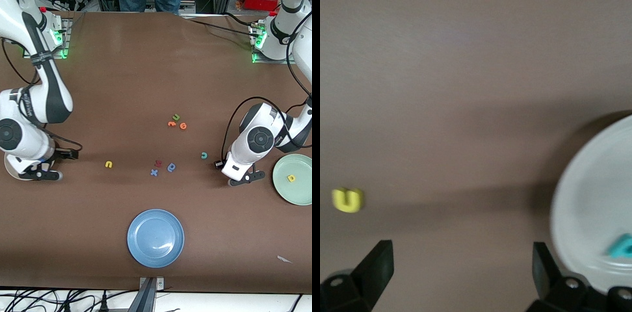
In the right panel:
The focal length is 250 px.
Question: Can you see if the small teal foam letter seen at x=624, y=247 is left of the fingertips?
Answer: No.

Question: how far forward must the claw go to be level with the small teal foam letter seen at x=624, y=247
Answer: Moving straight along its axis, the tool tip reaches the level of the small teal foam letter seen at x=624, y=247 after 93 millimeters.

